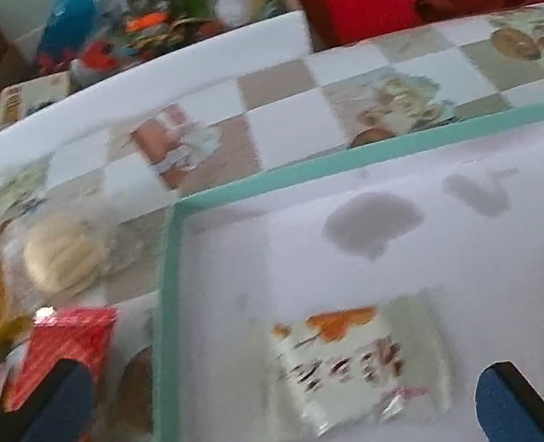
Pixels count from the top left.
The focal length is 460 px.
How do the point at (458, 3) and the point at (113, 341) compare, which is closer to the camera?
Answer: point at (113, 341)
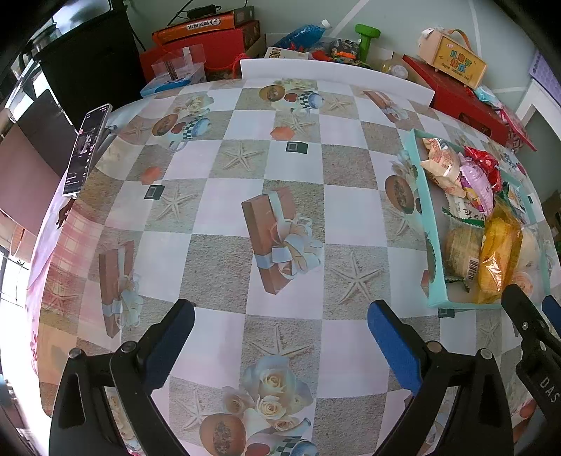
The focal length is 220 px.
How do the point at (197, 357) and the point at (437, 106) compare, which is closer to the camera?
Answer: point at (197, 357)
